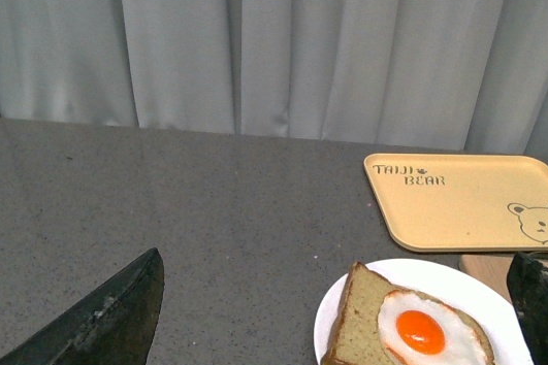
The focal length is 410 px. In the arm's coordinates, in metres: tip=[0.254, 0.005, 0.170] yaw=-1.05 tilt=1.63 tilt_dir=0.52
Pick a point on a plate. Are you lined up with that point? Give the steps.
Plate: at (326, 325)
Spot straight below the gripper: below the image
Gap right in the image ~ 0.025 m
Gap up in the image ~ 0.193 m
Image right, in the arm's axes = (cos(yaw), sin(yaw)) = (cos(-1.05), sin(-1.05)) = (0.498, -0.867)
Image up, in the arm's axes = (-sin(yaw), cos(yaw)) = (0.867, 0.498)
Move = gap right * image right + gap up * image up = 0.025 * (0.498, -0.867) + 0.193 * (0.867, 0.498) = (0.180, 0.074) m
New position = tip + move = (0.254, 0.005) + (0.180, 0.074) = (0.434, 0.079) m
Length of the move = sqrt(0.180**2 + 0.074**2) = 0.195 m
Lined up (within 0.02 m)? 0.195 >= 0.02, so no
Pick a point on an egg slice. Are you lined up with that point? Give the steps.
Egg slice: at (419, 347)
Spot straight below the gripper: below the image
Gap right in the image ~ 0.098 m
Gap up in the image ~ 0.159 m
Image right, in the arm's axes = (cos(yaw), sin(yaw)) = (cos(-1.05), sin(-1.05)) = (0.498, -0.867)
Image up, in the arm's axes = (-sin(yaw), cos(yaw)) = (0.867, 0.498)
Move = gap right * image right + gap up * image up = 0.098 * (0.498, -0.867) + 0.159 * (0.867, 0.498) = (0.187, -0.006) m
New position = tip + move = (0.254, 0.005) + (0.187, -0.006) = (0.441, -0.001) m
Length of the move = sqrt(0.187**2 + (-0.006)**2) = 0.187 m
Lined up (within 0.02 m)? 0.187 >= 0.02, so no
